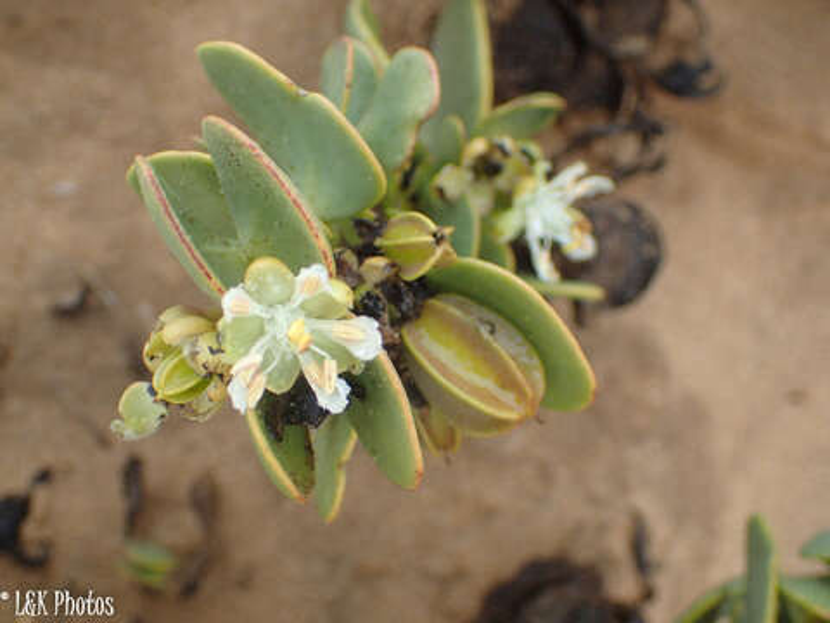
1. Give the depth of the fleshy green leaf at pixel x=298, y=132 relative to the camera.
roughly 9.7cm
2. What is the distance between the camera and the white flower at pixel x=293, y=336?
roughly 8.4cm
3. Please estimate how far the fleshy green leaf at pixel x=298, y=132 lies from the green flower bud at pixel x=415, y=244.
roughly 1.5cm
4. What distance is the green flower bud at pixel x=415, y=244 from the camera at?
roughly 9.7cm
